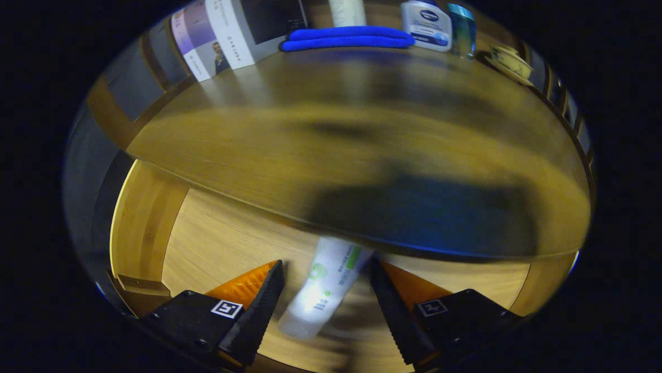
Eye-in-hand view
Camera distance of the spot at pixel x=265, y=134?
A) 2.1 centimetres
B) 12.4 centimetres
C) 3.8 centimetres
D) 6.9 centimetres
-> D
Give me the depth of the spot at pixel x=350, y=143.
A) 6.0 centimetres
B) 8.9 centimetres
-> A
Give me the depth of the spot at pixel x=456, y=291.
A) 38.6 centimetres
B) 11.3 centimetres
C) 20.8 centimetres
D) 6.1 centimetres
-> B
